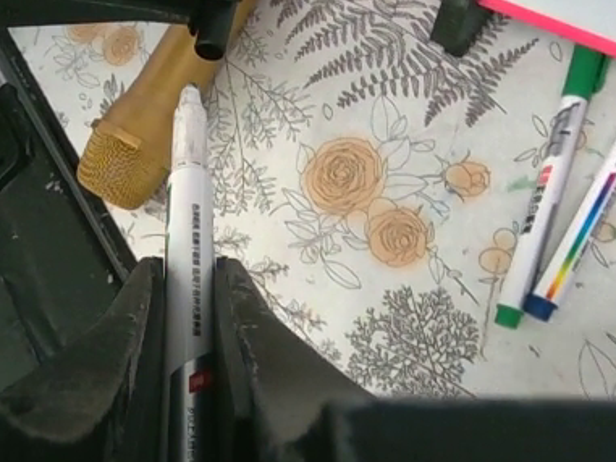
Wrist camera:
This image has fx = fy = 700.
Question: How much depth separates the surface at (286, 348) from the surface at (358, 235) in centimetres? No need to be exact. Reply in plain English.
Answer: 24 cm, approximately.

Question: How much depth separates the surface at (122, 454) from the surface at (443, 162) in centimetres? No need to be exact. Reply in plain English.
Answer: 26 cm, approximately.

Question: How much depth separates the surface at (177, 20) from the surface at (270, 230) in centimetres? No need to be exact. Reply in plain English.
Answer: 11 cm, approximately.

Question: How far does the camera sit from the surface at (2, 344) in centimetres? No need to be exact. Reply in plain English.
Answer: I'd estimate 39 cm.

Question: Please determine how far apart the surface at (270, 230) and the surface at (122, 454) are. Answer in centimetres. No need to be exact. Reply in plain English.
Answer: Around 29 cm, point to point.

